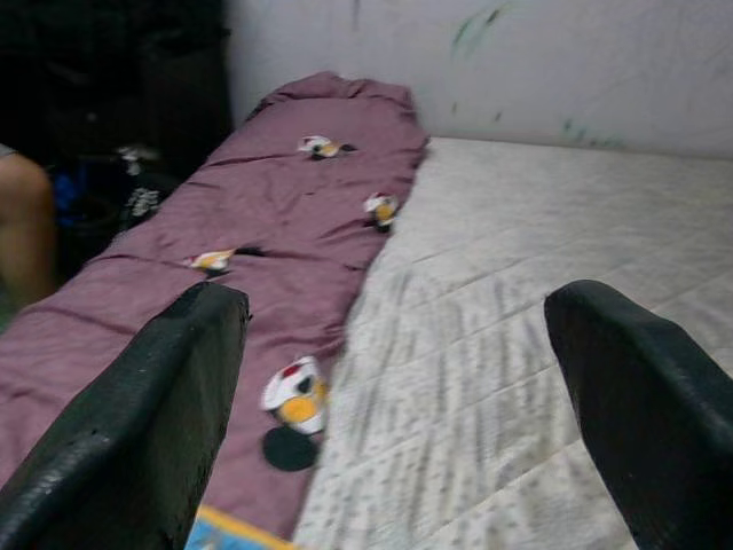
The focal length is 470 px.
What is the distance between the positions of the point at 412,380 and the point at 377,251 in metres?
0.283

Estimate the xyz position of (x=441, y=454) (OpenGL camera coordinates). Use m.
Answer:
(0.075, -0.185, -0.471)

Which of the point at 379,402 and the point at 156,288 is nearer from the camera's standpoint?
the point at 379,402

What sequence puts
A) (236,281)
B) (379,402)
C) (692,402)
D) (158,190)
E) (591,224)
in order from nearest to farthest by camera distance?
(692,402) < (379,402) < (236,281) < (591,224) < (158,190)

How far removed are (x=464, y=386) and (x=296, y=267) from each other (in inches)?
11.96

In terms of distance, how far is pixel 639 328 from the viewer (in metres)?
0.075

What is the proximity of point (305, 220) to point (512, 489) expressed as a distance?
21.27 inches

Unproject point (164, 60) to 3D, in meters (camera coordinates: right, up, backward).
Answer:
(-0.434, 0.449, -1.005)

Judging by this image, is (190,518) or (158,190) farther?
(158,190)

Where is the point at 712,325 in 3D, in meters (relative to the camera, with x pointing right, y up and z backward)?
(0.470, -0.076, -0.638)

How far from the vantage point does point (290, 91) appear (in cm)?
123.6

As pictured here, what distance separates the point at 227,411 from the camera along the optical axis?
0.306 feet

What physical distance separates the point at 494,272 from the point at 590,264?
16.5cm

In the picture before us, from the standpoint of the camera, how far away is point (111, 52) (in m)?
0.951

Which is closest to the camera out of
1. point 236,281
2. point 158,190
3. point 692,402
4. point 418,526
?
point 692,402

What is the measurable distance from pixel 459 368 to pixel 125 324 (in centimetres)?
42.7

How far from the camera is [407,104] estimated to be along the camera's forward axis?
1.207 metres

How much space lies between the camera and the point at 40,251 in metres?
0.963

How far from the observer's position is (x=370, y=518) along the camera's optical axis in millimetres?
418

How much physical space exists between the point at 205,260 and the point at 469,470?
489mm

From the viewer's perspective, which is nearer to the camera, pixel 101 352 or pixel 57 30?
pixel 101 352

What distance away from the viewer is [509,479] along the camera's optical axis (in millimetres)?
450

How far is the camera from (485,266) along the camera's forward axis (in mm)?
755
